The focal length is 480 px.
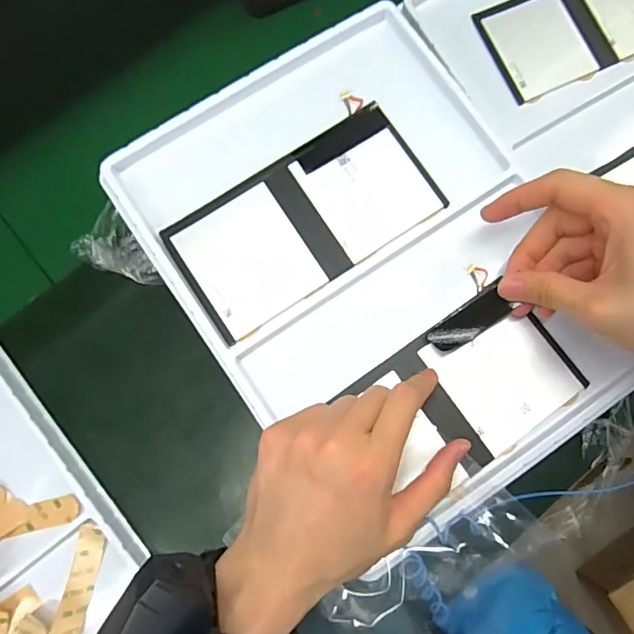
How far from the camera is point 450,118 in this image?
13.56 inches

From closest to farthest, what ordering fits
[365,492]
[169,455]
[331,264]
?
[365,492] → [331,264] → [169,455]

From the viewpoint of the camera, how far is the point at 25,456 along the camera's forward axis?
392 mm

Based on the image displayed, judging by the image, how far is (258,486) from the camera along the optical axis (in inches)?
10.52

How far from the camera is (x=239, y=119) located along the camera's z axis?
14.17 inches

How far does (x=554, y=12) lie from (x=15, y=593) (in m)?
0.635

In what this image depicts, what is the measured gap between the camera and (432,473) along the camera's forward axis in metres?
0.267

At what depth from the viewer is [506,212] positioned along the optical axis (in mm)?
287

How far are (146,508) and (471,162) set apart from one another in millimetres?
352

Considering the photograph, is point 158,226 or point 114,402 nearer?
point 158,226

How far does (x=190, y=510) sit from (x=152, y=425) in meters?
0.074

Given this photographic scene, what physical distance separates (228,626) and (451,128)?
338mm

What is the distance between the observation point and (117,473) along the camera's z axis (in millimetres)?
395

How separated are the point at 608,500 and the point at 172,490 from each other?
3.315 feet

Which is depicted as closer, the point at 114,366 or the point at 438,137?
the point at 438,137

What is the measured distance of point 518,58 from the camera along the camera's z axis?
0.411 m

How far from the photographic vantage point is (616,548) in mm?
904

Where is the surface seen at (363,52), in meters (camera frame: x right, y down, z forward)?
(0.037, -0.188, 0.361)

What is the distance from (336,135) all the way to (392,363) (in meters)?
0.165

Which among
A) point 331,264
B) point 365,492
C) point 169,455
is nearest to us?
point 365,492

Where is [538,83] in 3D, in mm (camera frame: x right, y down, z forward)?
(190, -197, 404)

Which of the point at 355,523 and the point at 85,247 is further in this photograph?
the point at 85,247

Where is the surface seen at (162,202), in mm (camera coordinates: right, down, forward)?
(-100, -75, 350)
